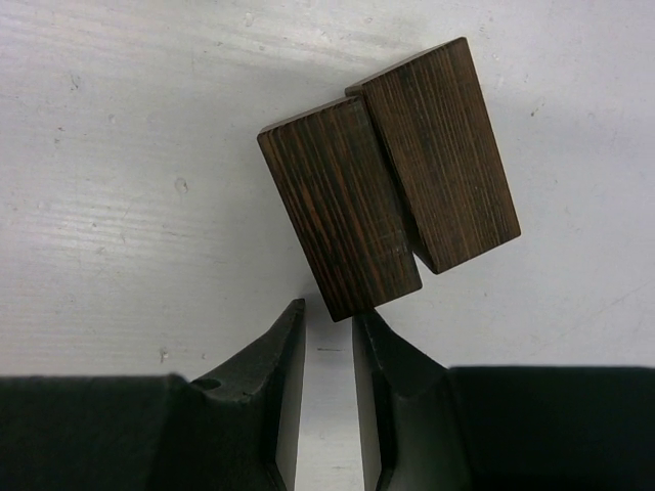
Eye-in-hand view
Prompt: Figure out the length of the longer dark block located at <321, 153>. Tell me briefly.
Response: About 57 millimeters.

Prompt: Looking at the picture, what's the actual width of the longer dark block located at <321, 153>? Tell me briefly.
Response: Maybe 29 millimeters.

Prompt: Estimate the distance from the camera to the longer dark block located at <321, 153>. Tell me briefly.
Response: It's 104 millimeters away.

